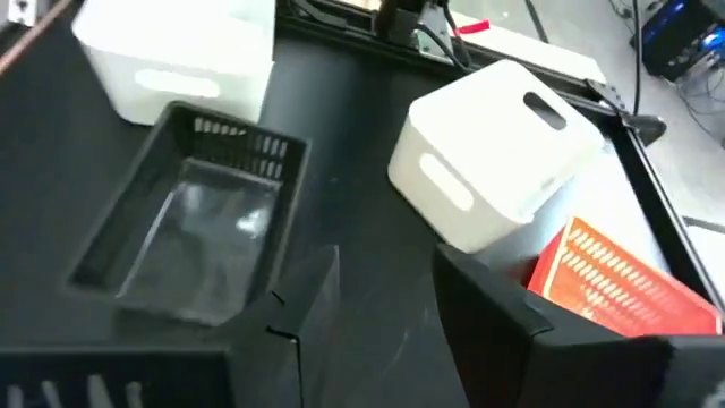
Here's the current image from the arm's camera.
does the black basket at (187,228) fall within 0.57 m of gripper tips
Write 1 for yes and 0 for no.
Answer:
1
